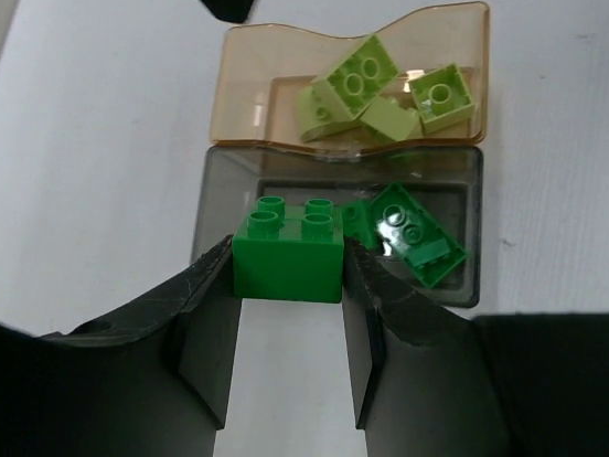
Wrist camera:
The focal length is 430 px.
How far does the dark green lego @ (287, 247) lie from the point of view of this shot? (in centimetres) No need to be exact.
12 cm
I need the width of the dark green lego @ (287, 247). (in centimetres) No need to be exact.
3 cm
